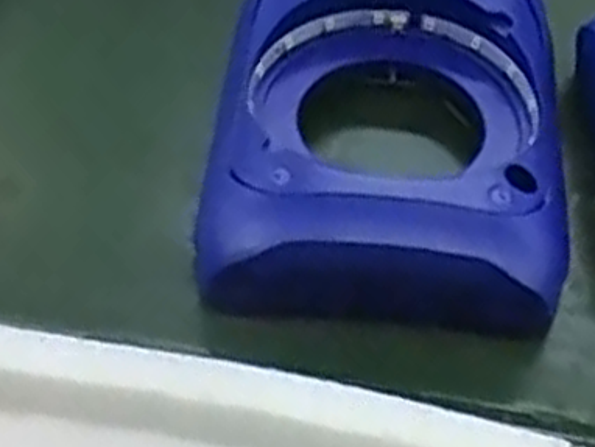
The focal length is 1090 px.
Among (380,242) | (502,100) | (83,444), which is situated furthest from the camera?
(502,100)

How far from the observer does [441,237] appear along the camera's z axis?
475mm

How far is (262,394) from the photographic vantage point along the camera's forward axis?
415 millimetres

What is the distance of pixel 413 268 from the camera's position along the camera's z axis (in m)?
0.480

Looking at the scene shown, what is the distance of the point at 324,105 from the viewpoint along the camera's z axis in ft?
1.918

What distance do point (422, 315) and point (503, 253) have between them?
5.0 centimetres

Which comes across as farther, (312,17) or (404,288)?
(312,17)

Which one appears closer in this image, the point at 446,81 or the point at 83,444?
the point at 83,444

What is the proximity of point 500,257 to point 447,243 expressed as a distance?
0.98 inches

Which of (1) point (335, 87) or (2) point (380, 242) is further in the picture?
(1) point (335, 87)

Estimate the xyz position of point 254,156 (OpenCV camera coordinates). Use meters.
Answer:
(-0.020, -0.031, 0.511)

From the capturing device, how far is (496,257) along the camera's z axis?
476mm

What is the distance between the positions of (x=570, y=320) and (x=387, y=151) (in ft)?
0.474

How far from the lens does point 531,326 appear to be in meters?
0.495

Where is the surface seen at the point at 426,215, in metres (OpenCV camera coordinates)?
(0.057, -0.004, 0.481)

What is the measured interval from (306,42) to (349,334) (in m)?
0.170

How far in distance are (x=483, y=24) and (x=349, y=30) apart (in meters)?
0.073

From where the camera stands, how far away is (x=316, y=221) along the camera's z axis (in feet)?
1.583

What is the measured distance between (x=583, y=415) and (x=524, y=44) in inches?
8.21

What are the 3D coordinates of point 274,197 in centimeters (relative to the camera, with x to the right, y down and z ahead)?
(-1.0, -1.2, 49.1)

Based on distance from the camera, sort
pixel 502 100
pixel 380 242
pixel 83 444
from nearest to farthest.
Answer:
pixel 83 444 → pixel 380 242 → pixel 502 100

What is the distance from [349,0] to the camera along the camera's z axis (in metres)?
0.599

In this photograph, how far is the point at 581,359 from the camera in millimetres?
499
